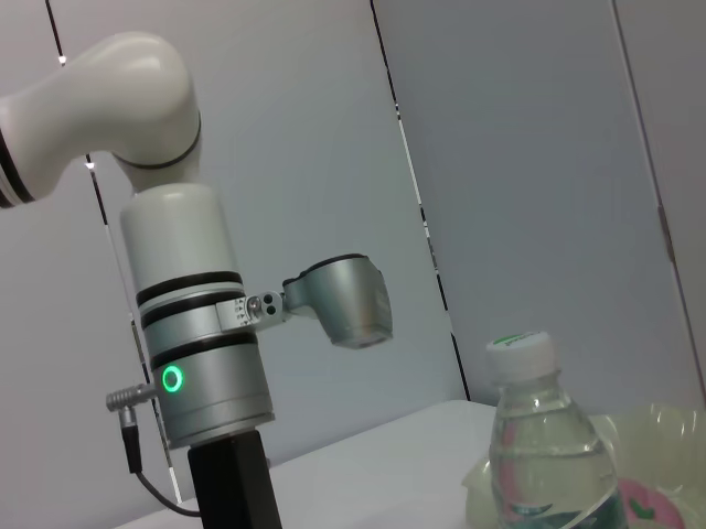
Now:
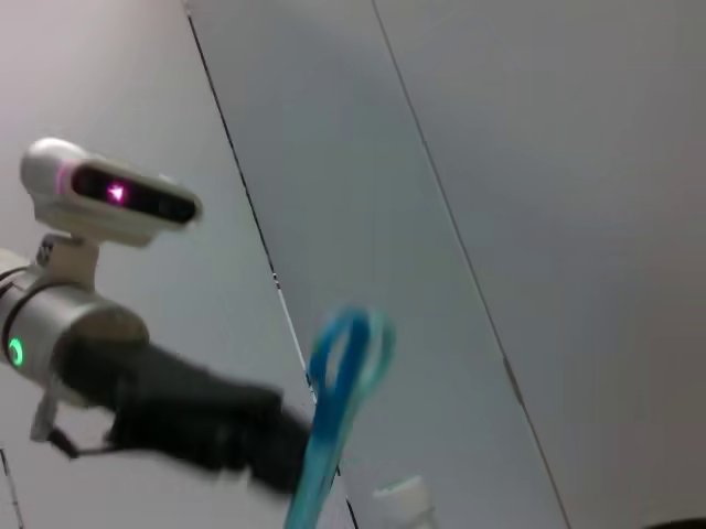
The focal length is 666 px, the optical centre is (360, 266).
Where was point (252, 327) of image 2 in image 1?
[365, 151]
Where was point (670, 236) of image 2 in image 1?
out of view
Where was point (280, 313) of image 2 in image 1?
[397, 137]
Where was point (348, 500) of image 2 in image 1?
[452, 338]
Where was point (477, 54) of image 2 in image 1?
out of view
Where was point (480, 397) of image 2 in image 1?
[619, 246]
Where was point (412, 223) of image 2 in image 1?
[564, 30]
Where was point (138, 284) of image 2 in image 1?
[248, 94]
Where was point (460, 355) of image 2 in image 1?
[602, 196]
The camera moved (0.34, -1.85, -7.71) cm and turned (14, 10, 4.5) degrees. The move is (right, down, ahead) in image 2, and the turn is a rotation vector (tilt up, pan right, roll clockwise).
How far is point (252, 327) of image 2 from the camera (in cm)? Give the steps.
In image 1: (365, 151)
Lens distortion: small
With the camera's turn undone = (365, 151) rotated by (-14, -10, -4.5) degrees = (245, 319)
Disparity in y = 319 - 327 = -8 px, too small to triangulate
Depth ~ 97.2 cm
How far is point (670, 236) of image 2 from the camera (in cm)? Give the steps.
In image 1: out of view, so can't triangulate
Depth ~ 51.2 cm
